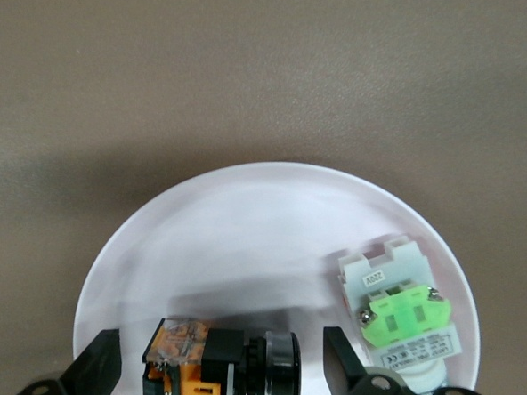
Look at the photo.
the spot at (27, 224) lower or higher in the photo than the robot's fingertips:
higher
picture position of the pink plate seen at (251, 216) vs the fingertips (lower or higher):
higher
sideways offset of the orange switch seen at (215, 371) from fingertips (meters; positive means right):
-0.001
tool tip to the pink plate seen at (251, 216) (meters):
0.058
